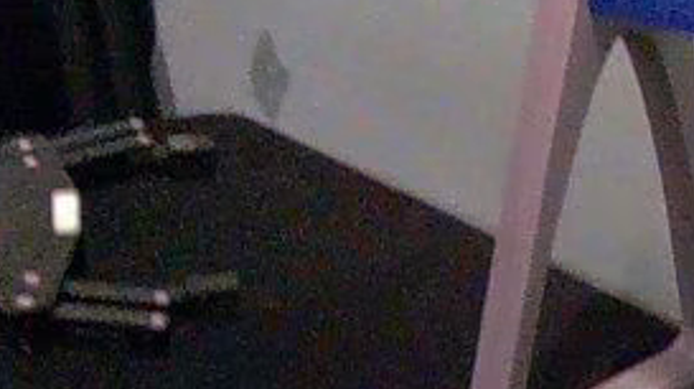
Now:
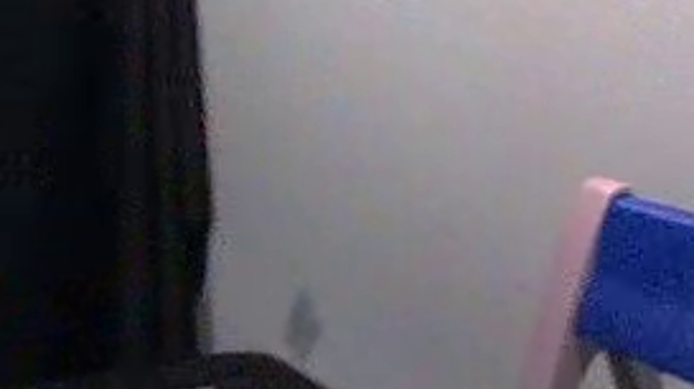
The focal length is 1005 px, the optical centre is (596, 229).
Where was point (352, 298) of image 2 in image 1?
[314, 36]
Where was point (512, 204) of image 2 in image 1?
out of view
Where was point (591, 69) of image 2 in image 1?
out of view
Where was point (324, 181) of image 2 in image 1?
out of view
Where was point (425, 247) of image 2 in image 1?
out of view
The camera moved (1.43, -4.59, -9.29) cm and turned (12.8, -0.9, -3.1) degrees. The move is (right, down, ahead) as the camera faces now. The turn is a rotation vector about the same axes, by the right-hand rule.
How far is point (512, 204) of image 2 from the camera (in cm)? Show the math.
Same point in image 1: out of view, so can't triangulate
Depth by eye ≈ 68.6 cm
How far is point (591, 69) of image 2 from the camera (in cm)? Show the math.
Same point in image 1: out of view, so can't triangulate
Depth by eye ≈ 61.4 cm
